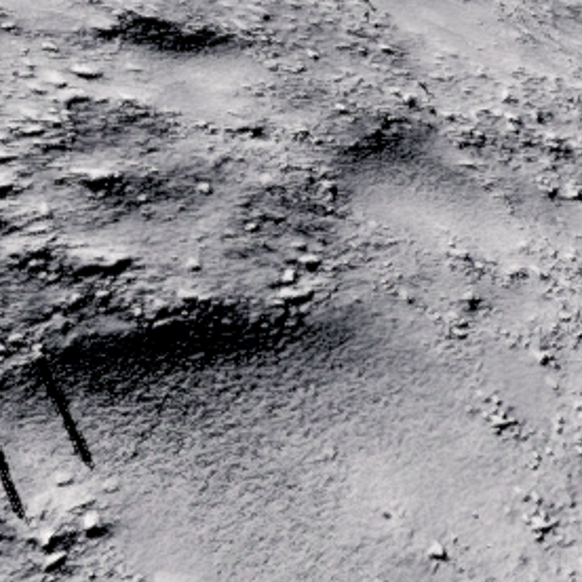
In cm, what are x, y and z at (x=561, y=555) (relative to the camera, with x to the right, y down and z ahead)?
(82, 79, 192)

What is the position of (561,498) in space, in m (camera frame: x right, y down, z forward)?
(0.88, 0.67, 2.07)

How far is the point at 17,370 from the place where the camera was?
6.24ft

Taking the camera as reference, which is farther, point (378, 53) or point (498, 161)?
point (378, 53)

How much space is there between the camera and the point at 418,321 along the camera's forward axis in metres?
2.47

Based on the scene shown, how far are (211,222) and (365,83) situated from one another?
167 cm

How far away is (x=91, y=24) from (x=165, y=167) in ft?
3.39

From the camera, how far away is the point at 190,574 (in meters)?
1.63

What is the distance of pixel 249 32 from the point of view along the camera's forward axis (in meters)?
3.70

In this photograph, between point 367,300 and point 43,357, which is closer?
point 43,357

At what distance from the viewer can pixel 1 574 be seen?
1547mm

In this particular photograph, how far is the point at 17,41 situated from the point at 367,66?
6.00 ft

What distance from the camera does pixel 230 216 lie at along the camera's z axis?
2589 millimetres

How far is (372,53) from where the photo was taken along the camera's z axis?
13.2 ft

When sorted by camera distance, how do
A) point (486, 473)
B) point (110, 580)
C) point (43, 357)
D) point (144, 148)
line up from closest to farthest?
point (110, 580) → point (43, 357) → point (486, 473) → point (144, 148)

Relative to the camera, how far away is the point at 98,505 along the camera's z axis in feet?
5.58

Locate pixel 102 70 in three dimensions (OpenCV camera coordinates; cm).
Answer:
(-77, -93, 302)

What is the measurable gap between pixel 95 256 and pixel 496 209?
1903 mm

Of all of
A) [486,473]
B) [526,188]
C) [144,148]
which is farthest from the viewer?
[526,188]

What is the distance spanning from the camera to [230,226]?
2.55 m

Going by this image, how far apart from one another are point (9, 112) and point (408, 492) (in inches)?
76.7

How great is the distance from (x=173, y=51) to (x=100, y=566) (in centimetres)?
245

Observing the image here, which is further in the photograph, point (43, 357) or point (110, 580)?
point (43, 357)
